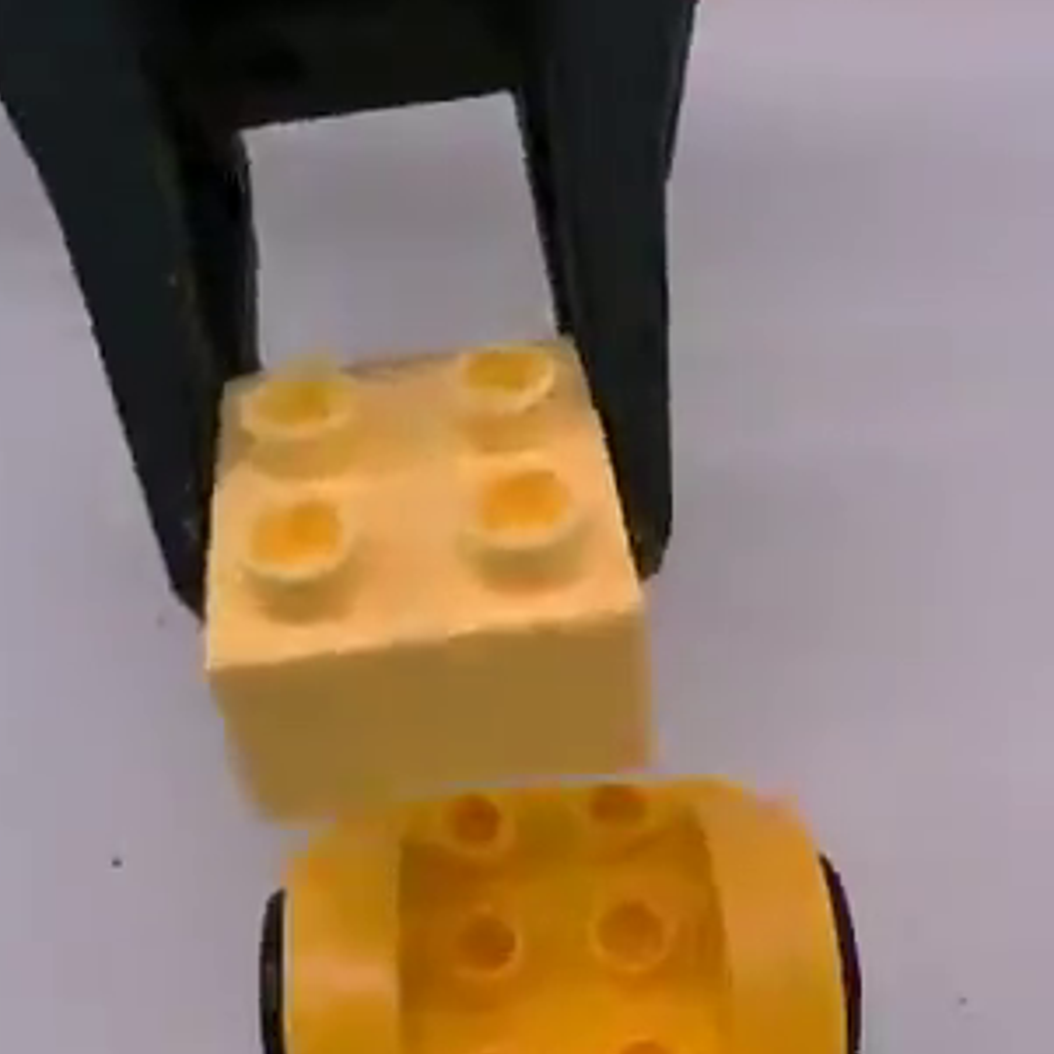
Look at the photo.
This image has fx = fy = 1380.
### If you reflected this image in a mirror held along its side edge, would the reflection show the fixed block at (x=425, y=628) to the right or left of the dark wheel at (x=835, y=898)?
right

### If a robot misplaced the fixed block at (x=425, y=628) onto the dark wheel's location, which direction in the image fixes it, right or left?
left

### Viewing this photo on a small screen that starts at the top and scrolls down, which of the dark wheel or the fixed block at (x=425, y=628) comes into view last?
the dark wheel

